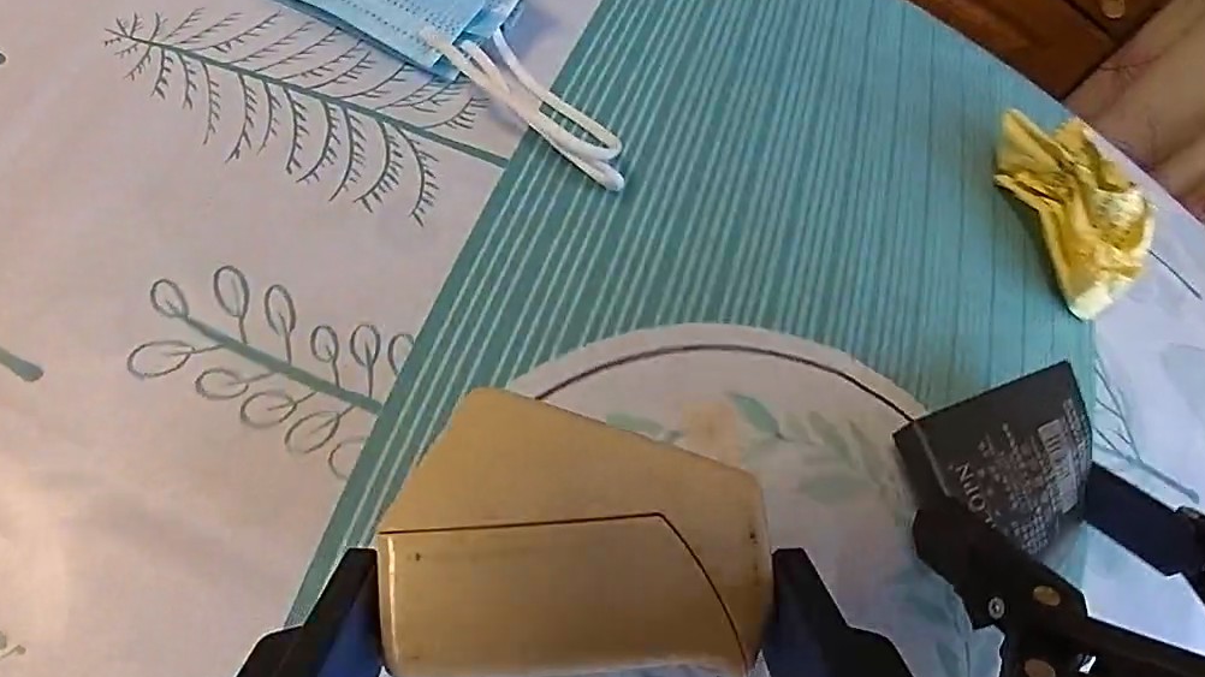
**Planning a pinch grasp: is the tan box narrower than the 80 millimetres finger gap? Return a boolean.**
true

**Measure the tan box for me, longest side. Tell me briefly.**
Approximately 58 millimetres.

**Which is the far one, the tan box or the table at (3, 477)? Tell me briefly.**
It would be the table.

